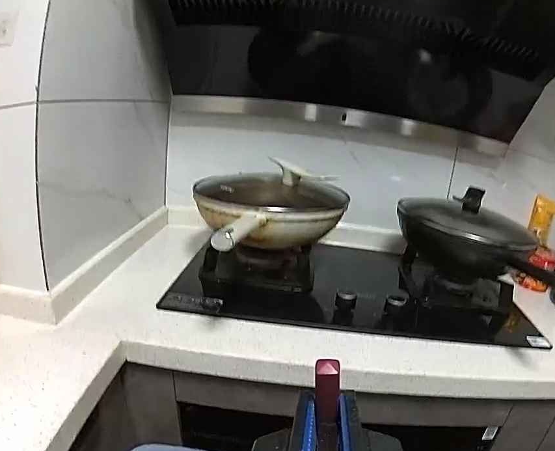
Compared to the spot at pixel (77, 159), how much farther from the lens is the spot at pixel (473, 82)? Roughly is fine.
18 centimetres.
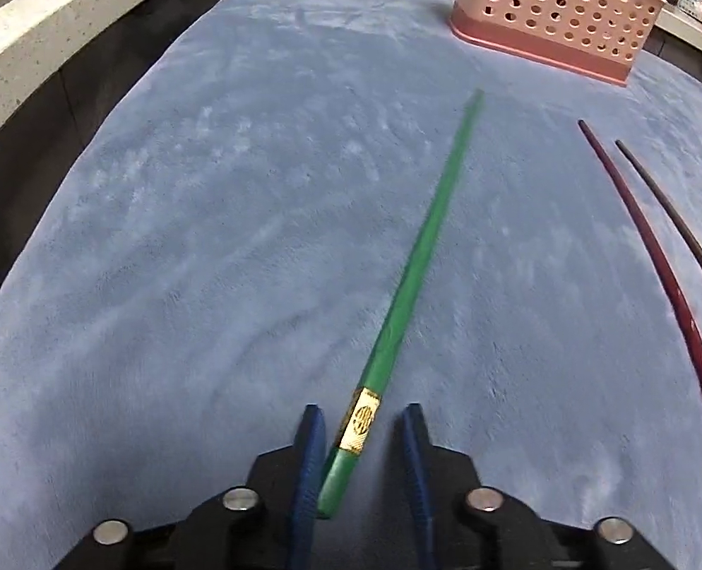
Compared to the blue mat at (219, 270), how much farther from the lens is the spot at pixel (45, 85)? Roughly is fine.
6 centimetres.
